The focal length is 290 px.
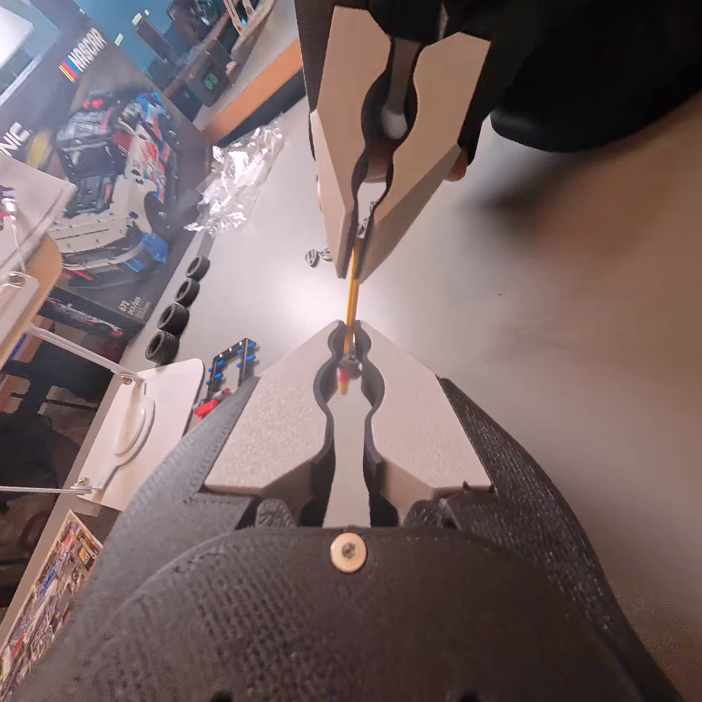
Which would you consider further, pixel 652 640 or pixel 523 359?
pixel 523 359

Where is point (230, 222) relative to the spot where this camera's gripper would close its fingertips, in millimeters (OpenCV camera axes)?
(-191, -189, 314)

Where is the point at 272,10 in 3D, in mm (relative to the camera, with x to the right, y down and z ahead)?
(-207, -904, 780)

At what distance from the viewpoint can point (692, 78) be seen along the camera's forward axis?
0.160 m

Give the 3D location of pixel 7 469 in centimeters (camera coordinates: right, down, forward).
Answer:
(-164.4, 56.6, 140.8)

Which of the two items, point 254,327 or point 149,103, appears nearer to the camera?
point 254,327

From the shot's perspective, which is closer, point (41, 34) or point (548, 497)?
point (548, 497)

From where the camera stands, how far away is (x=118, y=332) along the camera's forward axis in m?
0.512

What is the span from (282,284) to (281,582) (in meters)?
0.305

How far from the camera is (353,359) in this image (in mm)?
142

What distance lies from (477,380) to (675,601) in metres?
0.104

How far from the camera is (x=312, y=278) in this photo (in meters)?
0.298

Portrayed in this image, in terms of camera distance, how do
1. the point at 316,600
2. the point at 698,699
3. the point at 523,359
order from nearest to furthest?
the point at 316,600 → the point at 698,699 → the point at 523,359

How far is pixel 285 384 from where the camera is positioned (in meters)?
0.093

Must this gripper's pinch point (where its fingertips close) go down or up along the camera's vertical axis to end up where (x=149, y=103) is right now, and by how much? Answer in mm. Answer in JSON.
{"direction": "up", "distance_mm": 404}

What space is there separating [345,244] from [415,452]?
8.7cm

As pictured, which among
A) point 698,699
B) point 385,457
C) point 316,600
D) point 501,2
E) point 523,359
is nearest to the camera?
point 316,600

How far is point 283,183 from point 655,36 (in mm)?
390

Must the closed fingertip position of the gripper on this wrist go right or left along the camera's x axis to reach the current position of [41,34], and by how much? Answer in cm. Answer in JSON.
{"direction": "left", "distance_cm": 45.1}

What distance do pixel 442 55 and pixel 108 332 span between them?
0.602 metres

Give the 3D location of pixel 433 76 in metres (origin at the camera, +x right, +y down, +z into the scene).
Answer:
(0.032, -0.107, 0.115)

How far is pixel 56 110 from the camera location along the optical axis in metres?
0.414

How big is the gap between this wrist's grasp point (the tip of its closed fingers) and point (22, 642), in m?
0.507

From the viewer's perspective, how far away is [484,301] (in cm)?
18.6

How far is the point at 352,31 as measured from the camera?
0.115 metres

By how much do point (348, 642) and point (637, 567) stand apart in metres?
0.132

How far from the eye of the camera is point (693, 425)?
0.116 meters
